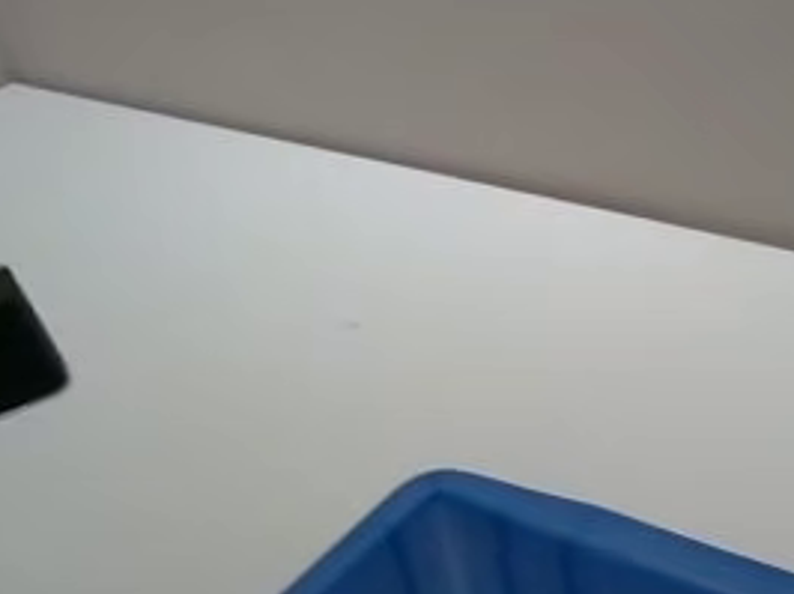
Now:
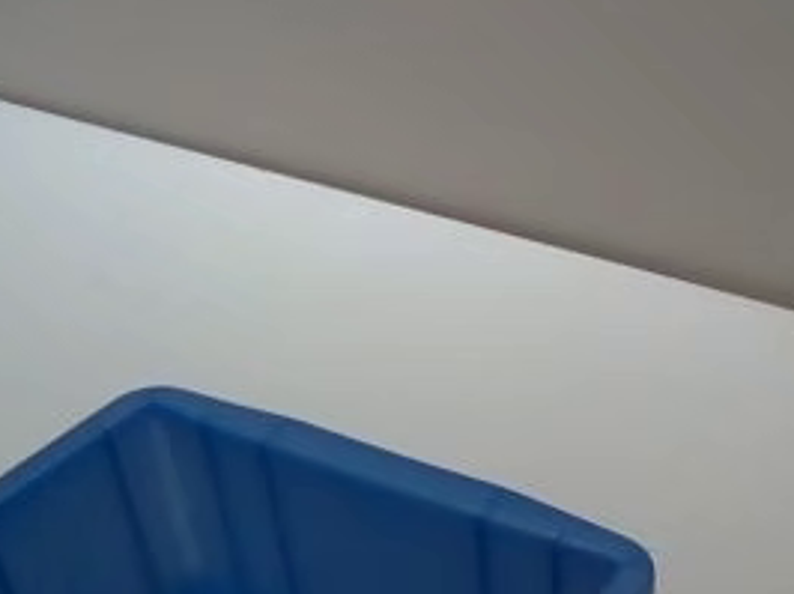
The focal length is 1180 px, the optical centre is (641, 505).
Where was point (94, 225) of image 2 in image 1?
[339, 261]
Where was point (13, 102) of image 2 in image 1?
[250, 133]
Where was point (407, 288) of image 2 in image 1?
[668, 317]
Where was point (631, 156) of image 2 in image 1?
out of view
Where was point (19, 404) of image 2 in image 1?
[282, 465]
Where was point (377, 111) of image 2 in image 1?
[625, 123]
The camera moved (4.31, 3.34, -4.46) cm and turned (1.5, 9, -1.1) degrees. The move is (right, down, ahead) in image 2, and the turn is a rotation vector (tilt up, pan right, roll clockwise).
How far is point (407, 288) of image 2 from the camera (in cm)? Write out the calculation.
Match in image 1: (668, 317)
Lens distortion: small
With the camera's turn undone = (668, 317) rotated by (-1.5, -9, 1.1) degrees = (485, 346)
Parallax in x = 485 - 407 = 78 px
Pixels from centre = 485 - 641 = -156 px
Depth = (focal length × move right - pixels from centre × move ahead) / parallax = (1180 × 4.31 - (-156) × (-4.46)) / 78 = (5085.8 - 695.76) / 78 = 4390.04 / 78 = 56.3 cm
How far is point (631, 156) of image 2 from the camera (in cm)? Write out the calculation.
Match in image 1: out of view, so can't triangulate
Depth ≈ 56.0 cm
